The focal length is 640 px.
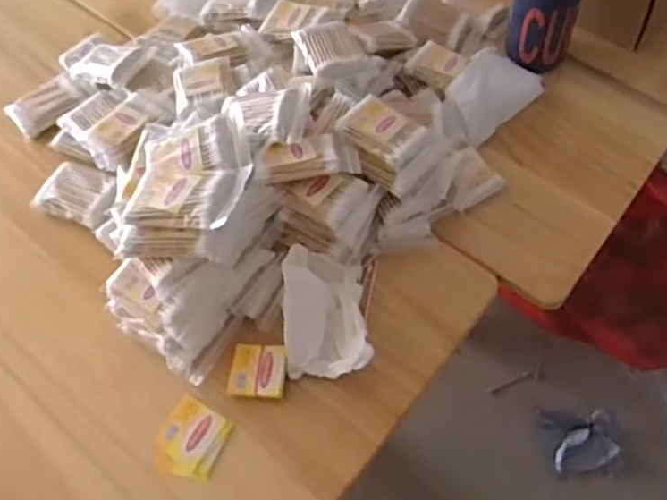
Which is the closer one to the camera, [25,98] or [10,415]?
[10,415]

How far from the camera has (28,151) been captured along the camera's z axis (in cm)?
70.9

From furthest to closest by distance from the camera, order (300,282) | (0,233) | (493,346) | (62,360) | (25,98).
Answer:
(493,346), (25,98), (0,233), (62,360), (300,282)

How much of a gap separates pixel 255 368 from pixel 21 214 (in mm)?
306

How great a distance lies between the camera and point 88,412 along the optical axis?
1.840ft

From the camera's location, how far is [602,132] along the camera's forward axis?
0.627 m

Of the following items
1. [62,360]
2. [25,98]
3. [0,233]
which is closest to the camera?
[62,360]

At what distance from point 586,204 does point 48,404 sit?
1.646 ft

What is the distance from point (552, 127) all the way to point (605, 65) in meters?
0.124

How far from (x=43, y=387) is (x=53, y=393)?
0.011 metres

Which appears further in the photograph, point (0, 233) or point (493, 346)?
point (493, 346)

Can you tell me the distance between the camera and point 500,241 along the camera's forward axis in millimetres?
593

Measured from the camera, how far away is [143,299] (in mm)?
528

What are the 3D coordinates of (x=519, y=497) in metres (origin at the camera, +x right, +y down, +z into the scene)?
(0.274, 0.357, 0.962)

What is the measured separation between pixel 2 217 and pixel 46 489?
0.910 ft

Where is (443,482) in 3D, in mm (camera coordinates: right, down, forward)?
(166, 336, 977)

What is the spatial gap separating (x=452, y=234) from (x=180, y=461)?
293mm

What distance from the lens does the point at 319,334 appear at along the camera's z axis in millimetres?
545

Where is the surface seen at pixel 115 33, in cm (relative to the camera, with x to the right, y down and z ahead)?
(-26.3, -26.5, 78.2)

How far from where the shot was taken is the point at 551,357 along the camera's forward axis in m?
1.052

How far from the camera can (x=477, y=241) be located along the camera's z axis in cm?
59.2

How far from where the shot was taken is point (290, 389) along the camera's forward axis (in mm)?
549

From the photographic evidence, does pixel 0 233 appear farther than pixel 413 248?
Yes
